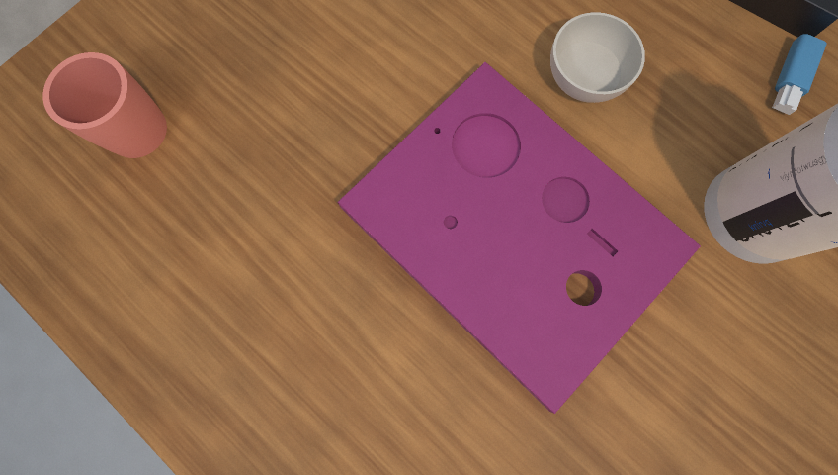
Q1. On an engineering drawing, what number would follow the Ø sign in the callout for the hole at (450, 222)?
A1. 0.9 centimeters

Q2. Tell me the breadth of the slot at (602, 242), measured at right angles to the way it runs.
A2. 0.5 centimeters

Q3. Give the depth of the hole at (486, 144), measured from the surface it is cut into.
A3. 0.4 centimeters

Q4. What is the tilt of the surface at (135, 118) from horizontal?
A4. 88°

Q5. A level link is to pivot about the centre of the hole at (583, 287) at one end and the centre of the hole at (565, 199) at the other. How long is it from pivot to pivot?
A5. 5.5 centimeters

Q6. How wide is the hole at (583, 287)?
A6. 2.1 centimeters

